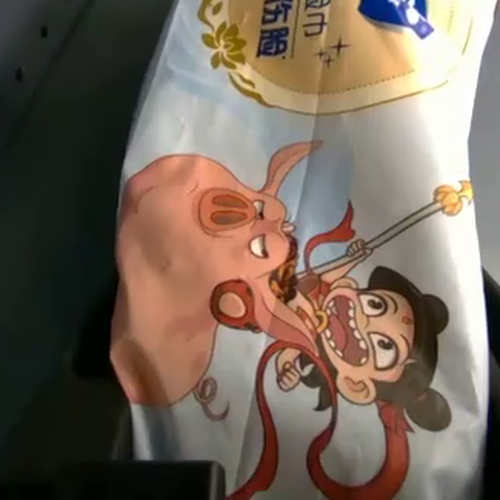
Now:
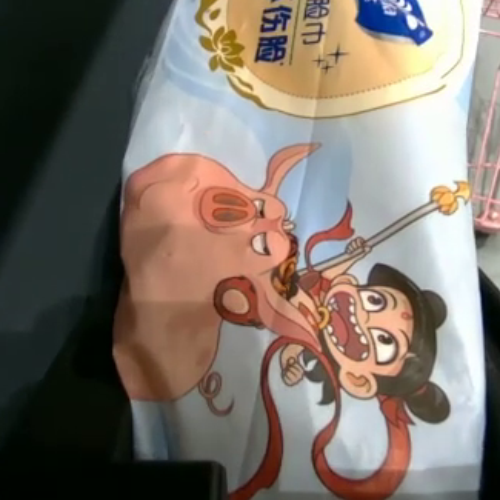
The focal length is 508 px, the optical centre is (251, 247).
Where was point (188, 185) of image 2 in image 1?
moved
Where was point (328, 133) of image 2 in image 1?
moved
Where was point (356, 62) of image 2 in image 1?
moved
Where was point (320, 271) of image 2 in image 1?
moved
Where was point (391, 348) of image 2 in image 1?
moved
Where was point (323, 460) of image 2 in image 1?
moved
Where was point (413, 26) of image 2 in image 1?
moved
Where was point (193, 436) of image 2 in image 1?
moved
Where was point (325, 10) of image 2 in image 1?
moved
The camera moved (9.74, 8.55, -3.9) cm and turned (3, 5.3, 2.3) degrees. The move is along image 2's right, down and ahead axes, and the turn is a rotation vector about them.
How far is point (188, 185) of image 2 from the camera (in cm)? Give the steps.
In image 1: it moved, so can't triangulate
Estimated depth ≈ 10.6 cm
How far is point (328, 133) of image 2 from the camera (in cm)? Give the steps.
In image 1: it moved, so can't triangulate
Estimated depth ≈ 10.9 cm
